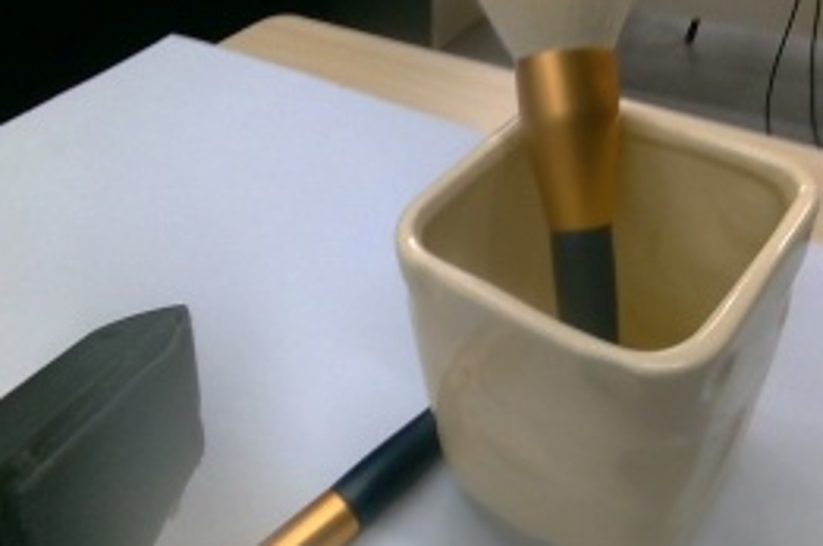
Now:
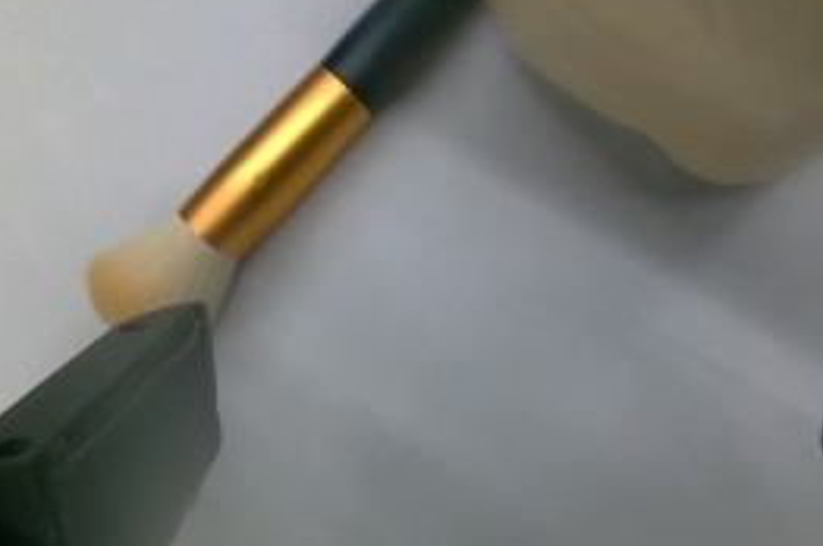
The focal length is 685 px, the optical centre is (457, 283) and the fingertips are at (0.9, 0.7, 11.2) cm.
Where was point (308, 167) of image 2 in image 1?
out of view
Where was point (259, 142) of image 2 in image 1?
[277, 540]
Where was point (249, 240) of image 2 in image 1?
out of view
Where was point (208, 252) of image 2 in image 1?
out of view
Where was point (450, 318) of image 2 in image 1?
out of view
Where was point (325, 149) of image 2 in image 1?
out of view
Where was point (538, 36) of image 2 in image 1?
[475, 472]
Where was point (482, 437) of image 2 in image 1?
out of view
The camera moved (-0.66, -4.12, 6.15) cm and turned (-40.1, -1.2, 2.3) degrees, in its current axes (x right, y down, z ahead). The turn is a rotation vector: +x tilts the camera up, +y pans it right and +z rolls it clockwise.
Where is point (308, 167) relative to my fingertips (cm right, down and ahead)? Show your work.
In image 1: out of view, so can't triangulate
Depth ≈ 15.3 cm
Right of the camera = (x - centre x) × depth / focal length = (308 - 457) × 15.3 / 685 = -3.3 cm
Down from the camera = (y - centre y) × depth / focal length = (167 - 283) × 15.3 / 685 = -2.6 cm
Offset = (right, down, depth) - fingertips = (-3.3, -2.6, 15.3) - (0.9, 0.7, 11.2) = (-4.2, -3.3, 4.1) cm
Between the fingers? no
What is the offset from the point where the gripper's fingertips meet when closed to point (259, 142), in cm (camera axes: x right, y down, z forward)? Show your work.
In image 1: (277, 540)
Lens distortion: small
Corrected for the turn = (277, 540) rotated by (40.1, 1.2, -2.3) degrees = (295, 47)
Shift in y = 47 - 142 = -95 px
Pixels from centre = 47 - 283 = -236 px
Depth = (focal length × move down - pixels from centre × move ahead) / shift = (685 × (-4.12) - (-236) × 6.15) / (-95) = (-2822.2 - (-1451.4)) / (-95) = -1370.8 / (-95) = 14.4 cm
Right of the camera = (x - centre x) × depth / focal length = (259 - 457) × 14.4 / 685 = -4.2 cm
Down from the camera = (y - centre y) × depth / focal length = (142 - 283) × 14.4 / 685 = -3.0 cm
Offset = (right, down, depth) - fingertips = (-4.2, -3.0, 14.4) - (0.9, 0.7, 11.2) = (-5.1, -3.7, 3.2) cm
Between the fingers? no
